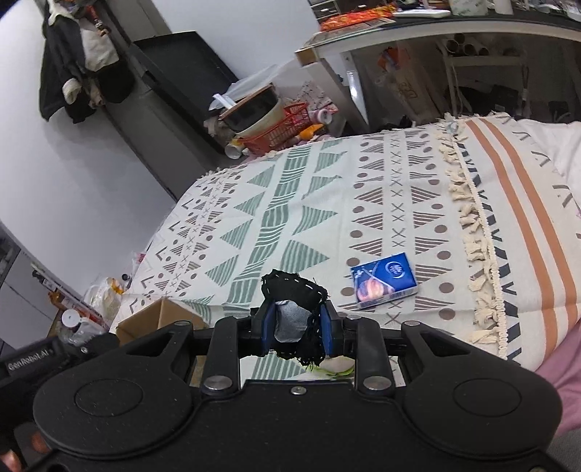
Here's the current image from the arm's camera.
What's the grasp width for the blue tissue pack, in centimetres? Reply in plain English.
About 7.2 cm.
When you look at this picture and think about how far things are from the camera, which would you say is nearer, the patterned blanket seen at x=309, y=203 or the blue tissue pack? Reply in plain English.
The blue tissue pack, I think.
